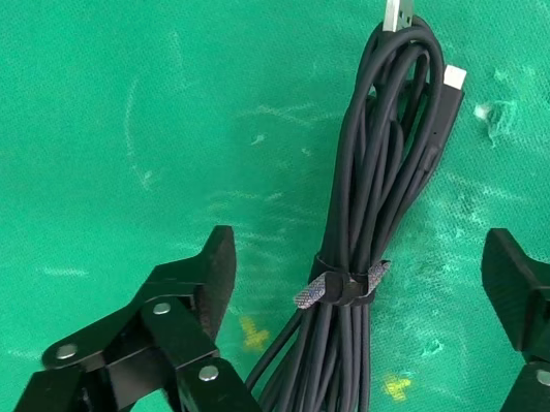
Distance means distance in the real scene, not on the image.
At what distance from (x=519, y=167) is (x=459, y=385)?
9.3 centimetres

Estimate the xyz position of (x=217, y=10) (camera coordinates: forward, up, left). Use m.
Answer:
(0.175, 0.073, 0.021)

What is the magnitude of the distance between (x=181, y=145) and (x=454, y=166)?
10.7 centimetres

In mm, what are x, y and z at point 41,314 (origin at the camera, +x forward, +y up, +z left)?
(209, -48, 101)

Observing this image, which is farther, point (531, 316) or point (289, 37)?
point (289, 37)

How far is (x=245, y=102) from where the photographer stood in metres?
0.178

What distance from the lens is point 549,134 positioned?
156 millimetres

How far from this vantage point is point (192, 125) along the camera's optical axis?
0.601ft

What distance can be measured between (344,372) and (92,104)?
14.2 cm

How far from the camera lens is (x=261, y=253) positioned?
186 mm

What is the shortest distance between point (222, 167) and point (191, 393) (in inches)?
4.33

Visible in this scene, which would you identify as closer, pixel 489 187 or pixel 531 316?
pixel 531 316

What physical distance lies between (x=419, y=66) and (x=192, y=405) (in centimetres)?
12.2

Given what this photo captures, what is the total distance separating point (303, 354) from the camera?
6.30 inches

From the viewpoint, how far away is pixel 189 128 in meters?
0.184

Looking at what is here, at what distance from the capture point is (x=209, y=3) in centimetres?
17.5

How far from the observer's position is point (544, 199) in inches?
6.29

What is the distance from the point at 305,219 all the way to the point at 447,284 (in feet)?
0.205

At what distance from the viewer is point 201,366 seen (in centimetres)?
9.3

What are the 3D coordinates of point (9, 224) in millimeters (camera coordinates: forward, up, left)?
(205, -8, 111)
